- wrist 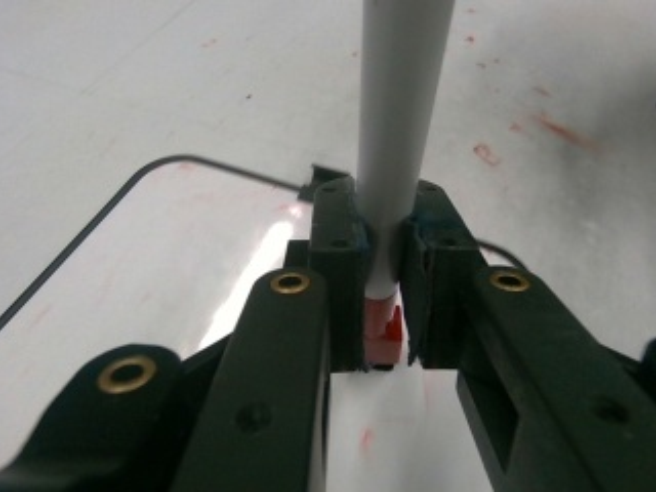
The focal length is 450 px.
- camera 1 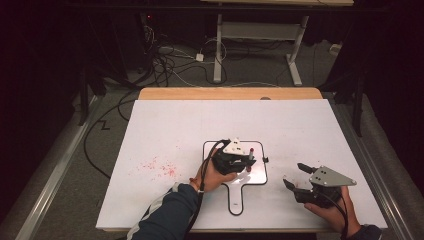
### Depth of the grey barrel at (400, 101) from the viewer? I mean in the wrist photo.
It's about 8.0 cm away.

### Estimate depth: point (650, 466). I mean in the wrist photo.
Estimated at 4.4 cm.

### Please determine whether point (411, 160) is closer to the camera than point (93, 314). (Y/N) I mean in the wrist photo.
Y

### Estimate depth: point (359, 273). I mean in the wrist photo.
8.5 cm or so.

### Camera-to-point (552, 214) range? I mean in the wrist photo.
About 26.0 cm.

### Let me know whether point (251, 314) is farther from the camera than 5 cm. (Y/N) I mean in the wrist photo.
Y

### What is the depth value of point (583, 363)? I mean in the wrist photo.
Maybe 5.9 cm.

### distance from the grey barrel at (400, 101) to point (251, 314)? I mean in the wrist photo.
Roughly 4.6 cm in a straight line.

